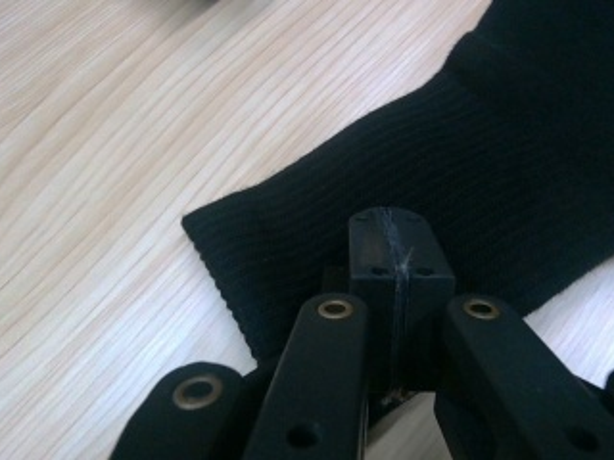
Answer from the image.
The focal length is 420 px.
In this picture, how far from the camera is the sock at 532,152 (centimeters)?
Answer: 10.2
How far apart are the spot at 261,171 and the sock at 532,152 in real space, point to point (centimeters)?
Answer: 7.9
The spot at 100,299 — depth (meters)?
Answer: 0.127
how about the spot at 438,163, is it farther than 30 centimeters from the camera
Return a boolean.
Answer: False
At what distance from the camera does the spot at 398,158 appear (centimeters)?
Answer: 10.6
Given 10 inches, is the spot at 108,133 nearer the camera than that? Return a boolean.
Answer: True
